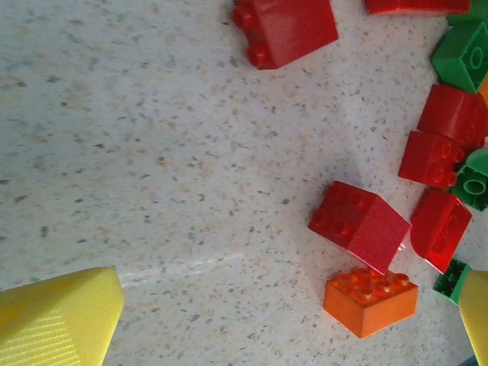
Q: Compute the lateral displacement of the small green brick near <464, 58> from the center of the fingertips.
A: right: 10.7 cm
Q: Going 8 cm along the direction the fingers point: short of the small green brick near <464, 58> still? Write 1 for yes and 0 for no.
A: 1
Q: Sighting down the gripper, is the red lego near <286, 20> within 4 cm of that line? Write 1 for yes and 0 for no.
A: 0
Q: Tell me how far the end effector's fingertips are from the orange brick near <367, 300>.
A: about 11.5 cm
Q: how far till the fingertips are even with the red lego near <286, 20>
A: about 8.6 cm
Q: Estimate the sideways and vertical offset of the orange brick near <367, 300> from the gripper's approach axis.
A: right: 4.3 cm, down: 8.2 cm
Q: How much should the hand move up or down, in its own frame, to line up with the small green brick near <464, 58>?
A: up: 3.2 cm
